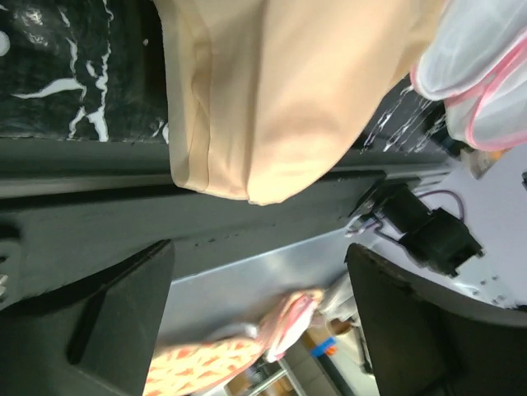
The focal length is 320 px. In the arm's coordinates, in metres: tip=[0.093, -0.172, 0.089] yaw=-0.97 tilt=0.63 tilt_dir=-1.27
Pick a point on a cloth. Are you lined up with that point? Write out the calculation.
Cloth: pixel (281, 82)
Going straight down, the gripper lands at: (215, 180)
Offset right in the picture ≈ 0.036 m
Offset up in the picture ≈ 0.048 m
Picture right, in the arm's axes = (cos(yaw), sin(yaw)) = (cos(-0.97), sin(-0.97)) = (0.565, -0.825)
Picture up, in the arm's axes = (-sin(yaw), cos(yaw)) = (0.825, 0.565)
Move = offset right × picture right + offset up × picture up = 0.036 × (0.565, -0.825) + 0.048 × (0.825, 0.565) = (0.060, -0.003) m
Target = tip + move = (0.093, -0.172) + (0.060, -0.003) = (0.153, -0.175) m
Length of the move = √(0.060² + (-0.003)²) = 0.060 m
Lined up (within 0.02 m)? 0.060 ≥ 0.02, so no
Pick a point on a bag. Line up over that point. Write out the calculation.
Bag: pixel (473, 68)
Going straight down, the gripper lands at: (215, 180)
Offset right in the picture ≈ 0.275 m
Offset up in the picture ≈ -0.053 m, ignoring height (the point only appears above the landing spot because of the viewpoint)
Picture right, in the arm's axes = (cos(yaw), sin(yaw)) = (cos(-0.97), sin(-0.97)) = (0.565, -0.825)
Picture up, in the arm's axes = (-sin(yaw), cos(yaw)) = (0.825, 0.565)
Move = offset right × picture right + offset up × picture up = 0.275 × (0.565, -0.825) + (-0.053) × (0.825, 0.565) = (0.112, -0.257) m
Target = tip + move = (0.093, -0.172) + (0.112, -0.257) = (0.205, -0.429) m
Length of the move = √(0.112² + (-0.257)²) = 0.280 m
Lined up to begin with (within 0.02 m)? 0.280 ≥ 0.02, so no
